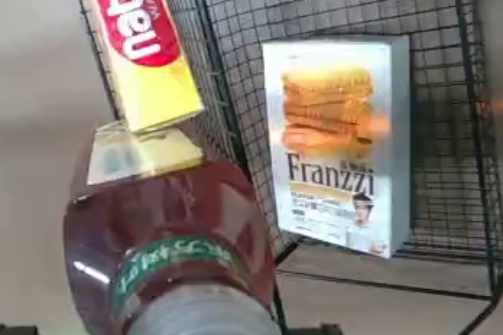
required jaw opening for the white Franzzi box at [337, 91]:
10.3cm.
